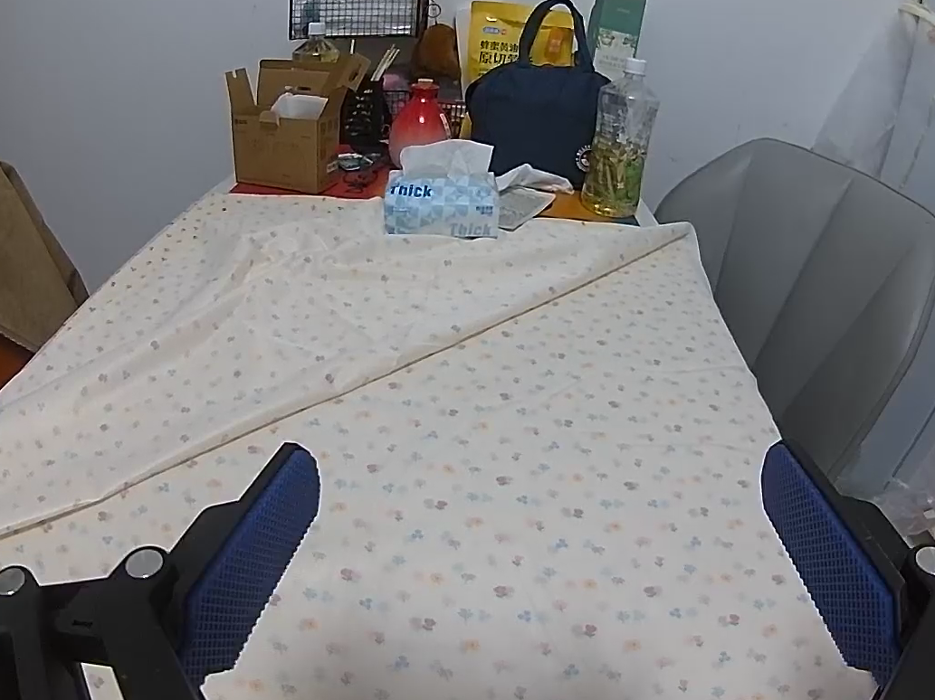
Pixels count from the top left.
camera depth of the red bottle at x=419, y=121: 81 centimetres
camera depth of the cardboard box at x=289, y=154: 72 centimetres
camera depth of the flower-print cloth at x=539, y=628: 27 centimetres
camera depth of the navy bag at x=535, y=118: 81 centimetres
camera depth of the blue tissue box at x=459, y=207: 63 centimetres
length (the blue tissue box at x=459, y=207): 13 centimetres
